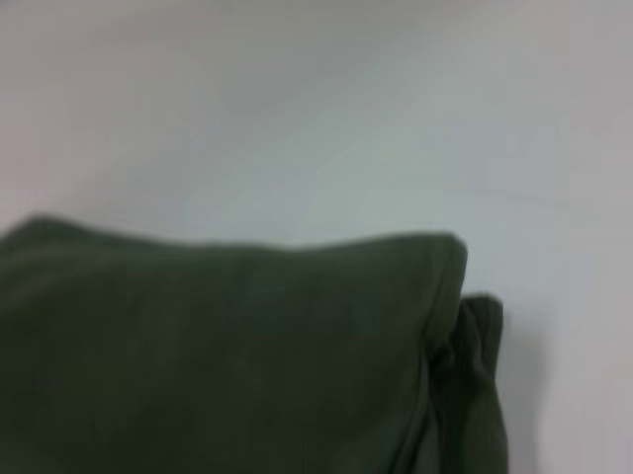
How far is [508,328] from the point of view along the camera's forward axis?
0.288 meters

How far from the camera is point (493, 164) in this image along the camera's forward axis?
16.72 inches

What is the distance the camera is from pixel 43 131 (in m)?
0.495

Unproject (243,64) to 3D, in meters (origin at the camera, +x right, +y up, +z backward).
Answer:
(-0.081, 0.181, -0.619)

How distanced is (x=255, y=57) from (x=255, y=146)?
213mm

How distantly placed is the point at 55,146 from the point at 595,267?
0.395 metres

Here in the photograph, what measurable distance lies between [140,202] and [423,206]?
18.6 cm

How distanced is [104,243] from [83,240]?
1.4cm

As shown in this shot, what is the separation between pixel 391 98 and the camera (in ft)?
1.752

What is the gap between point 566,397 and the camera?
0.254 metres

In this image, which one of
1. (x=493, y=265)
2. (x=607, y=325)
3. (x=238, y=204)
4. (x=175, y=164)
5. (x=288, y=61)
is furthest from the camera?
(x=288, y=61)

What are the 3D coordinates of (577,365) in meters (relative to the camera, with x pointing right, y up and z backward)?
(0.113, -0.056, -0.268)

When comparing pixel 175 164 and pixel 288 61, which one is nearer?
pixel 175 164

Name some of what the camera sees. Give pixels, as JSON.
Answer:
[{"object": "head-view shirt", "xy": [228, 355]}]

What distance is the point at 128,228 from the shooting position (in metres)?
0.372

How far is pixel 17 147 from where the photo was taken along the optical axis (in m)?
0.473

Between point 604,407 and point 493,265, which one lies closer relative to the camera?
point 604,407

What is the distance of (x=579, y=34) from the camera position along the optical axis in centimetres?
66.0
